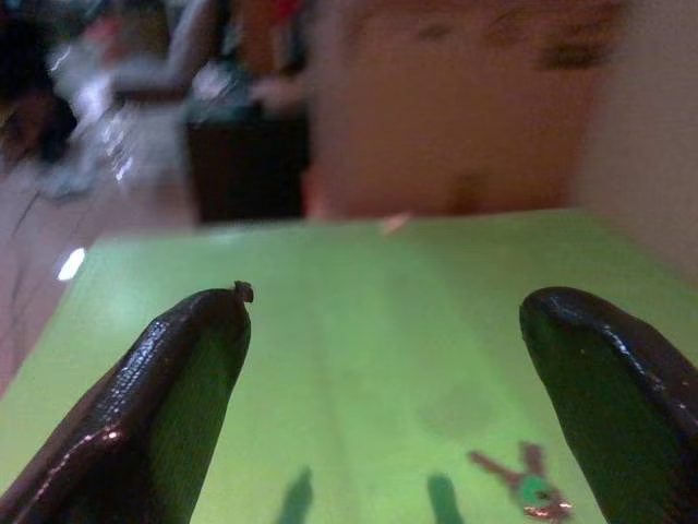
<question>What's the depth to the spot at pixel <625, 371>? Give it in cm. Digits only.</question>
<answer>6.8</answer>
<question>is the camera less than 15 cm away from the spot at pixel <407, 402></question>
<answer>No.</answer>
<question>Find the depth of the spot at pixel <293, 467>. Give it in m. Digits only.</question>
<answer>0.280</answer>
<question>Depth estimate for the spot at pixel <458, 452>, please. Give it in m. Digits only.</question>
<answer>0.293</answer>
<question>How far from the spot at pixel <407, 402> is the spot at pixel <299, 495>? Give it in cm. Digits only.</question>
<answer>10.2</answer>
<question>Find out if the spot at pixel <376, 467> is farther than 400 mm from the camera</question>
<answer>No.</answer>
